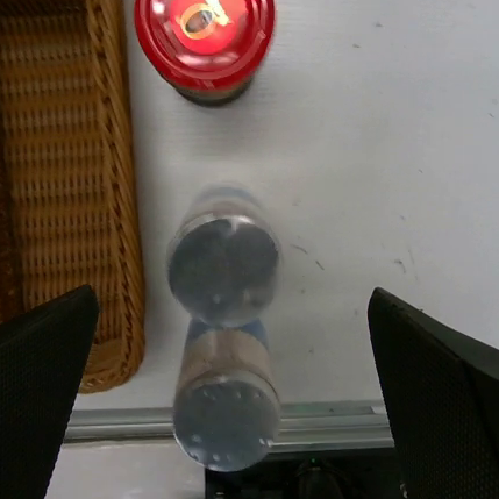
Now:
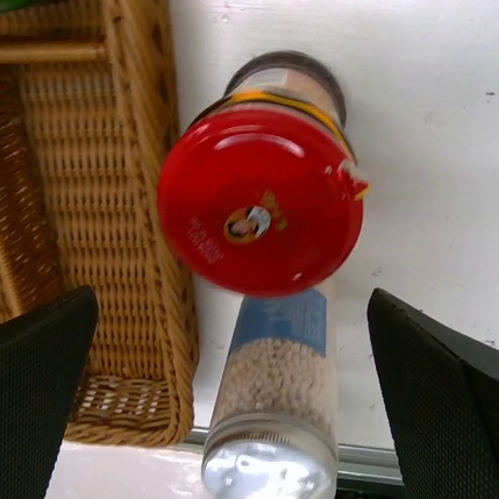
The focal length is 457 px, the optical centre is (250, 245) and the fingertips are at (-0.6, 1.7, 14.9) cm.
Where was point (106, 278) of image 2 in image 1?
[72, 265]
